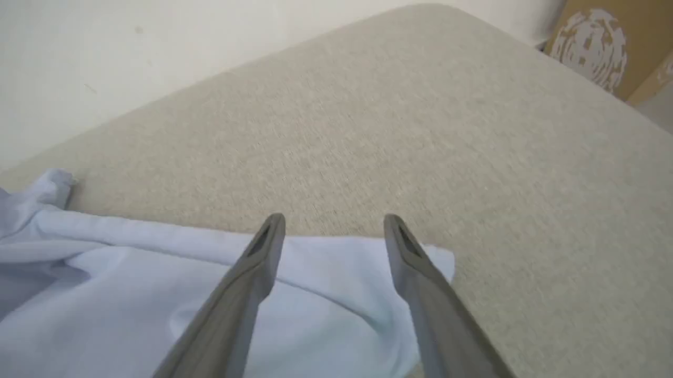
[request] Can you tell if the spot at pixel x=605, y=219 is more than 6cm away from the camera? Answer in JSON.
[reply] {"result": true}
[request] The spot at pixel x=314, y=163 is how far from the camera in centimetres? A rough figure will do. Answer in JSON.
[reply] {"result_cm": 21}
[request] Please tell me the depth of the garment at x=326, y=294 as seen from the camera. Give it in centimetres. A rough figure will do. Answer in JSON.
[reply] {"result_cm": 15}
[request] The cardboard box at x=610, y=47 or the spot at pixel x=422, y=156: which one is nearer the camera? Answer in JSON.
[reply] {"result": "spot at pixel x=422, y=156"}
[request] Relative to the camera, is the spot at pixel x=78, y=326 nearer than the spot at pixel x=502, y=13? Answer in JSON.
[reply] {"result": true}
